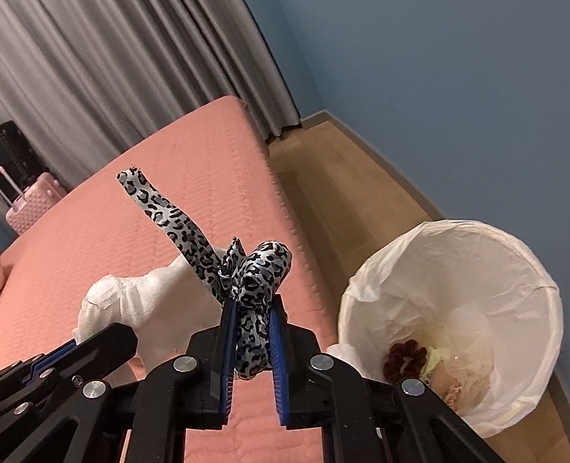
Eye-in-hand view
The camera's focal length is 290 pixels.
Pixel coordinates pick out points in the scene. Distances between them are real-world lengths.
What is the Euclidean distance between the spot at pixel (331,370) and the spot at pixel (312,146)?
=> 160.4 cm.
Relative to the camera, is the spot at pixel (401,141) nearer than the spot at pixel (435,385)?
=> No.
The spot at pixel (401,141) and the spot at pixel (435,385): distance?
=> 84.5 cm.
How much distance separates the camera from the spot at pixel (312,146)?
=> 159.1 cm.
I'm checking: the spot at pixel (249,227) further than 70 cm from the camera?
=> No.
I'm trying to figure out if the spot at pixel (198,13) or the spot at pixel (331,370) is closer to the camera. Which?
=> The spot at pixel (331,370).
